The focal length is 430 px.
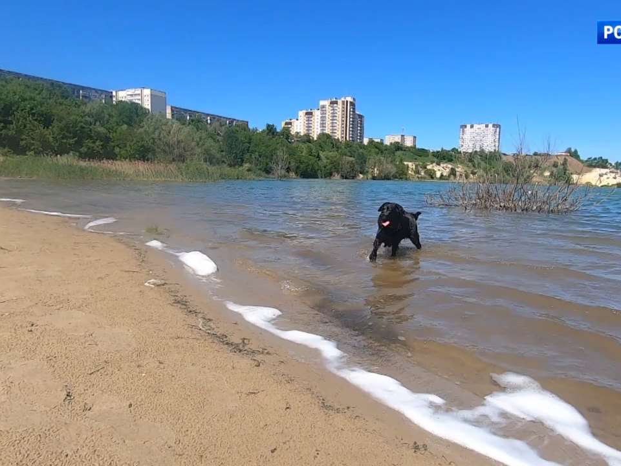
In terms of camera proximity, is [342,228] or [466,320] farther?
[342,228]

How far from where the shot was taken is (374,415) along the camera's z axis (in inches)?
100

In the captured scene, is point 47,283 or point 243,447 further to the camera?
point 47,283

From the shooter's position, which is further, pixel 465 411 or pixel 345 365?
pixel 345 365

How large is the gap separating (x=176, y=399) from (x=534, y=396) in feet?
7.72

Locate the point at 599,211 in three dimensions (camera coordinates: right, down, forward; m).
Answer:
(15.43, -1.12, 21.87)

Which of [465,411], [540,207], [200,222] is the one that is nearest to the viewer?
[465,411]

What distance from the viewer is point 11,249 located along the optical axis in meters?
6.46

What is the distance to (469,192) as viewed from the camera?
21.2 metres

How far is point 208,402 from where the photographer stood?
253 centimetres

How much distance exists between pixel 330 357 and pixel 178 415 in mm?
1395

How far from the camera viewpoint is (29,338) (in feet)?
10.6

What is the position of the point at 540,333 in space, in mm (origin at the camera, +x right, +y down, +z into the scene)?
(2280, 997, 4108)

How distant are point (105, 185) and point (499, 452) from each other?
34.8 meters

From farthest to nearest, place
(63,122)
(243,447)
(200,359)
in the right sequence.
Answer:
(63,122)
(200,359)
(243,447)

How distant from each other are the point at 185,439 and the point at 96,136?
6615 centimetres

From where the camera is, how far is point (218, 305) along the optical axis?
187 inches

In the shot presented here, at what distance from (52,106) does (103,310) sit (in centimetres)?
6715

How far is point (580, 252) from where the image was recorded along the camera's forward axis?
29.1ft

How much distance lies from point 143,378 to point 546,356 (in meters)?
3.17

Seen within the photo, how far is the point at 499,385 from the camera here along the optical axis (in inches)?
120

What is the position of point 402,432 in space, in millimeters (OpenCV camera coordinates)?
(515, 1117, 2375)

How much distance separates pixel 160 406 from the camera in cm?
244
